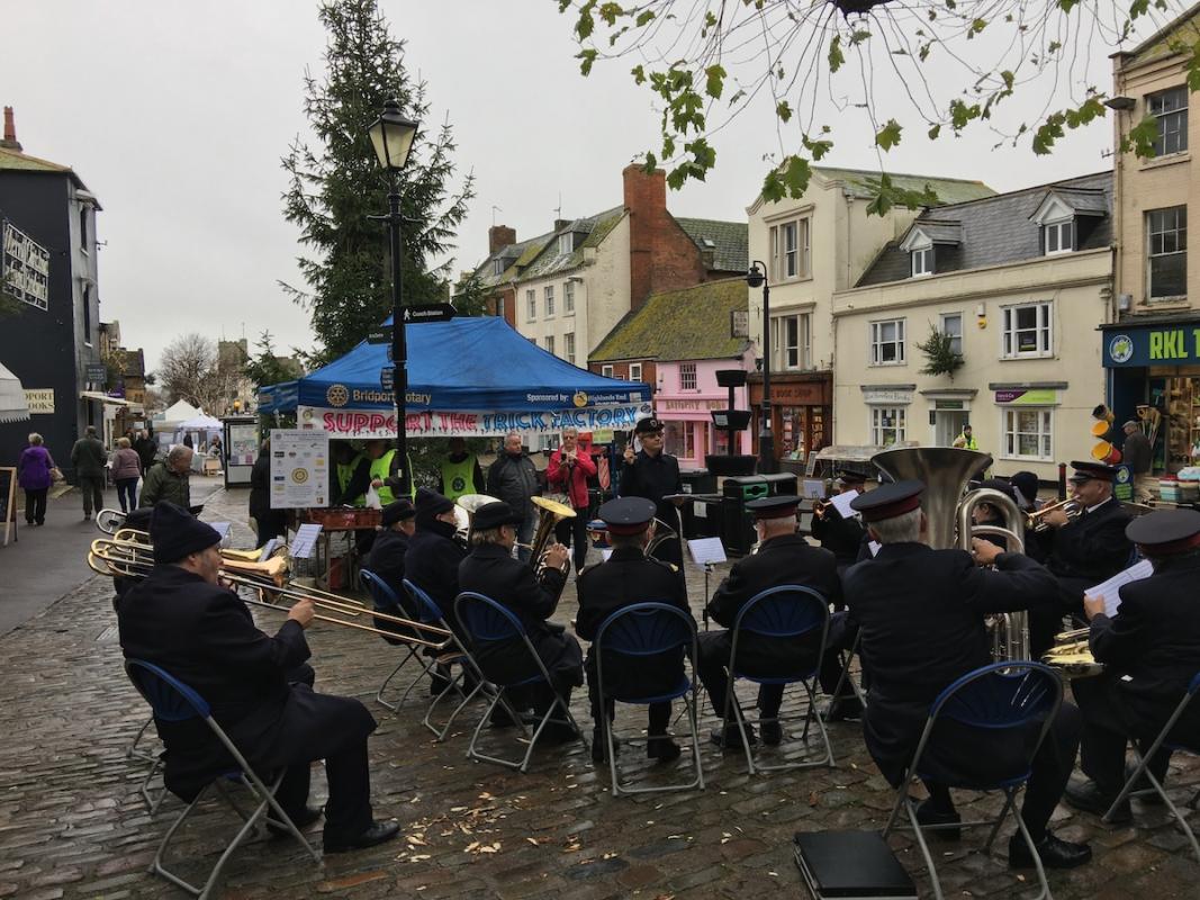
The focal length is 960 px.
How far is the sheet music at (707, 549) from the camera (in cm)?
636.7
